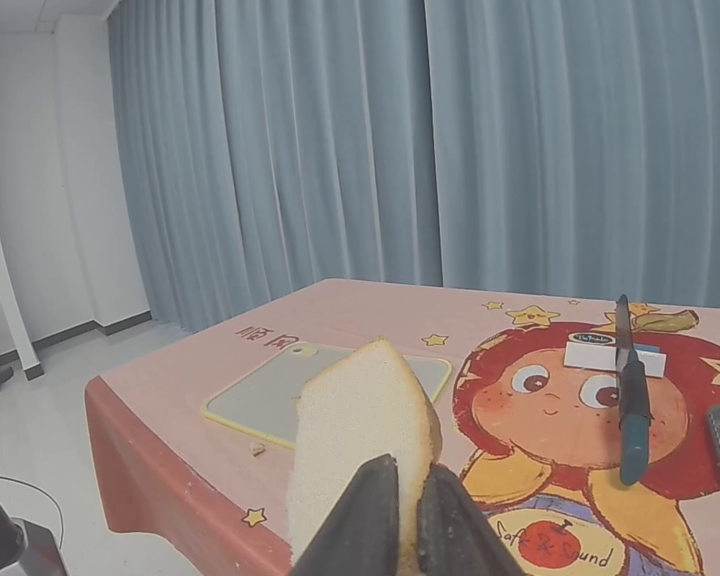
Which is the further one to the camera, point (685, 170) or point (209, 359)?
point (685, 170)

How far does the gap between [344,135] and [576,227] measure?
927 mm

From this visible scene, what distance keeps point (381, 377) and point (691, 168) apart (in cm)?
109.6

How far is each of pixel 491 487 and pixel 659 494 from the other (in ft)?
0.42

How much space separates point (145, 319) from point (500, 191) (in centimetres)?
352.7

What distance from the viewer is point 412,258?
53.28 inches

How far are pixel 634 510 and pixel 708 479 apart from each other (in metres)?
0.07

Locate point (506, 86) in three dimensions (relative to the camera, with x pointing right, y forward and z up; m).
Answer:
(0.427, 0.979, 0.605)

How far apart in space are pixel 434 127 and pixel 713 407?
1.08 m

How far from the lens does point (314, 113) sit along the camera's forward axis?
1514 millimetres

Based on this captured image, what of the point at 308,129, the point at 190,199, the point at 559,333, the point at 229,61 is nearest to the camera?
the point at 559,333

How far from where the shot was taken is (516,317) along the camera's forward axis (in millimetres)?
563

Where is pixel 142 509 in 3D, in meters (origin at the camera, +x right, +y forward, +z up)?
(-0.329, 0.480, -0.326)

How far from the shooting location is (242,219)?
2.00m

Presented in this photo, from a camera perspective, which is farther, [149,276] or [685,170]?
[149,276]

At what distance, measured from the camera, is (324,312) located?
2.340 feet

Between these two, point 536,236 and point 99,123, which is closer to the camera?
point 536,236

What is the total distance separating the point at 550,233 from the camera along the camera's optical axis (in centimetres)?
104.8

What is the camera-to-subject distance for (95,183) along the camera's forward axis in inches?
115.10

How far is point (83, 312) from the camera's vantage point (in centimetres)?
319.7

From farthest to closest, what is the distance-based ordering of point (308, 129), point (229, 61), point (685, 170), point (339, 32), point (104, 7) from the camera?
point (104, 7)
point (229, 61)
point (308, 129)
point (339, 32)
point (685, 170)

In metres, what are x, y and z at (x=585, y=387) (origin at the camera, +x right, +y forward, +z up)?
(0.238, 0.353, -0.109)

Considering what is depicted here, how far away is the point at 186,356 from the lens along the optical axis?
591 mm
